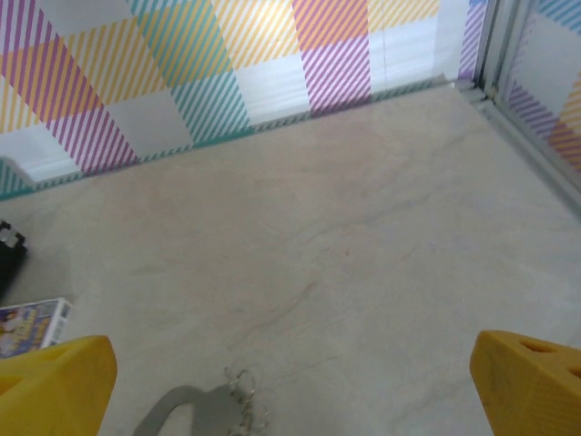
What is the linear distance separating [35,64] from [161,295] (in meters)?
0.315

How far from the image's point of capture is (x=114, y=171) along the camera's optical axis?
1.642ft

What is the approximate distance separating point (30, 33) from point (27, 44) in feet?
0.046

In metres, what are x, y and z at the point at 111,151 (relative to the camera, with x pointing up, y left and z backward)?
(0.096, 0.258, -0.511)

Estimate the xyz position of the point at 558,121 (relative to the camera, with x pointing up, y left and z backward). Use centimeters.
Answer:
(11.4, -31.7, -42.3)

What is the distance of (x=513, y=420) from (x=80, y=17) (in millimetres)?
491

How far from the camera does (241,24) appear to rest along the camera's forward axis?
41.6 cm

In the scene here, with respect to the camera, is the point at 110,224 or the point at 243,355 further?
the point at 110,224

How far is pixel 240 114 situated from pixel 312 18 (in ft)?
0.503

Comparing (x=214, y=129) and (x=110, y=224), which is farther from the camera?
(x=214, y=129)

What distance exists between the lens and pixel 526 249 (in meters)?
0.310

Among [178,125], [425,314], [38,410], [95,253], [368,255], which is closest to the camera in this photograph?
[38,410]

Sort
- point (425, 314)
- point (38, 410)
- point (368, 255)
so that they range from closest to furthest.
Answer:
point (38, 410)
point (425, 314)
point (368, 255)

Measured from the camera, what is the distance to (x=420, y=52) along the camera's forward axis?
479 millimetres

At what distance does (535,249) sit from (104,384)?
34.0cm

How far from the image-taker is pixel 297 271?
33.9 centimetres

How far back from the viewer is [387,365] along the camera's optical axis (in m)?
0.271

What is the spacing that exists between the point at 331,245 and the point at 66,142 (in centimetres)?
39.9

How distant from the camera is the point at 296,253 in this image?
35.3 centimetres

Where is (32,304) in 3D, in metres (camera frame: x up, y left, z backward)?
(-0.086, 0.256, -0.348)

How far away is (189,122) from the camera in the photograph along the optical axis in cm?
49.8

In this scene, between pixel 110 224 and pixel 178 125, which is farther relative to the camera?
pixel 178 125

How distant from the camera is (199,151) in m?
0.491
